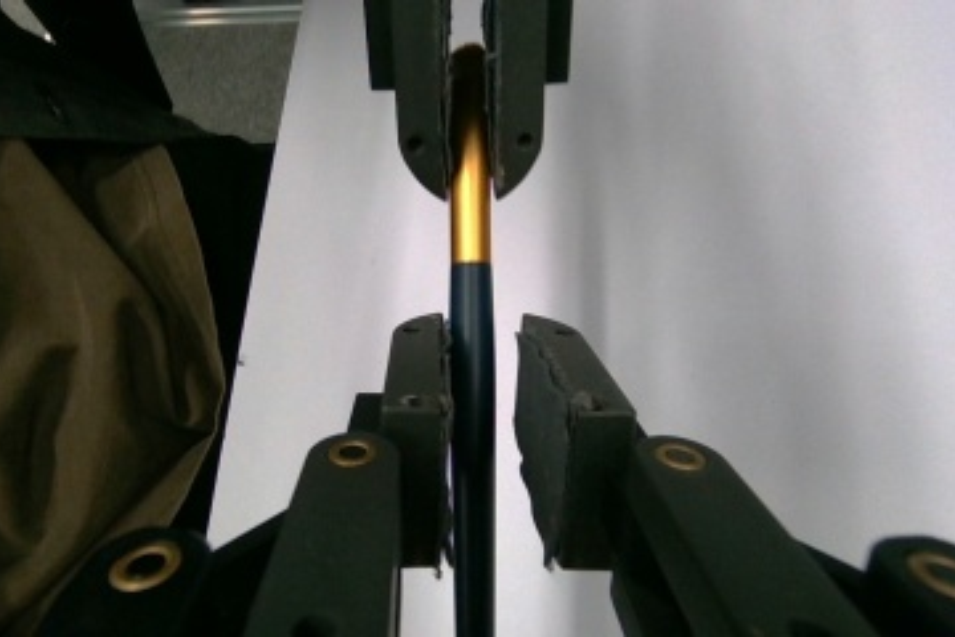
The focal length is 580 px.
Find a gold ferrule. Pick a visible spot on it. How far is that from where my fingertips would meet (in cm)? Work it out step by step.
Where the fingertips would meet: pixel (468, 363), depth ~ 11.2 cm
Gold ferrule: pixel (468, 104), depth ~ 9.2 cm
Forward = object depth - fingertip depth = 9.2 - 11.2 = -2.0 cm
Right of the fingertips ~ -0.2 cm
Down from the fingertips ~ -4.3 cm
Total distance = sqrt(forward**2 + right**2 + down**2) = sqrt((-2.0)**2 + (-0.2)**2 + (-4.3)**2) = 4.7 cm
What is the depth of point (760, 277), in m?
0.189
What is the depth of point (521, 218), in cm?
20.7
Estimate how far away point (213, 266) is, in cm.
31.2
